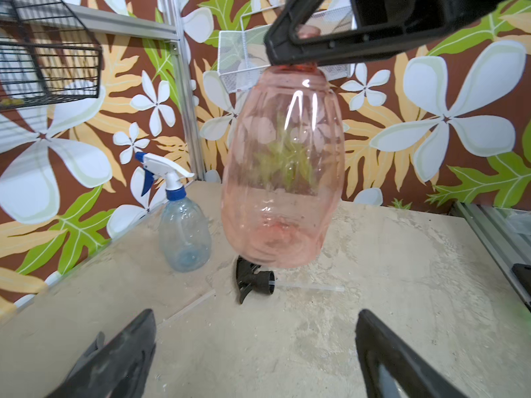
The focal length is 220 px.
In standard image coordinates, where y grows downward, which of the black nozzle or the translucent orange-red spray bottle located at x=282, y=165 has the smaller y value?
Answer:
the translucent orange-red spray bottle
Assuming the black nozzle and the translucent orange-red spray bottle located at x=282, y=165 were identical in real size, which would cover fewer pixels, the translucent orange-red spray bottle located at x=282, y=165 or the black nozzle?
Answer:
the black nozzle
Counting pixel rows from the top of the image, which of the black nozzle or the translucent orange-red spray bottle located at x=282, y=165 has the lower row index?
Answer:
the translucent orange-red spray bottle
